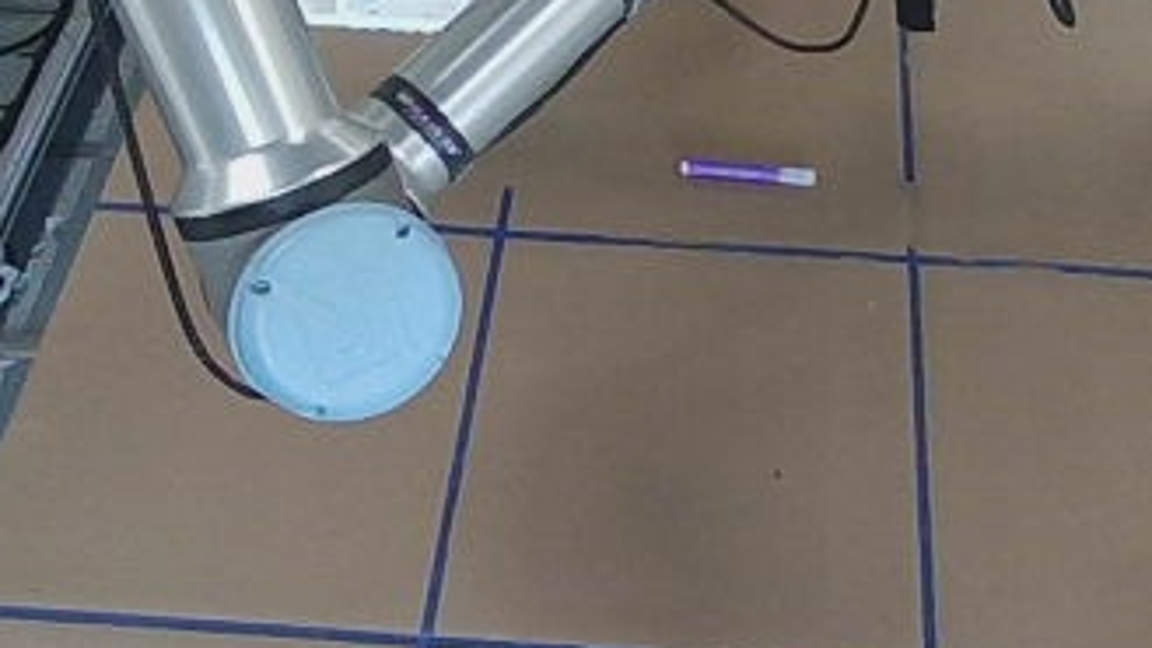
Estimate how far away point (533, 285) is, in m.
1.22
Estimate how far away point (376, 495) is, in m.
1.10
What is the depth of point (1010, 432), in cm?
113.4
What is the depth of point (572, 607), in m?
1.04
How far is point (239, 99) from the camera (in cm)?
64.7
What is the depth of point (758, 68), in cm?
138.9
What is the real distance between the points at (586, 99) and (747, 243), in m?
0.25
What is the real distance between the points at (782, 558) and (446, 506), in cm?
28.5
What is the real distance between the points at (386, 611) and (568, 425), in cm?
21.9
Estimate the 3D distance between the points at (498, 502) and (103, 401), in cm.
37.1
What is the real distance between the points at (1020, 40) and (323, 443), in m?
0.84
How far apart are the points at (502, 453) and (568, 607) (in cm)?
15.2
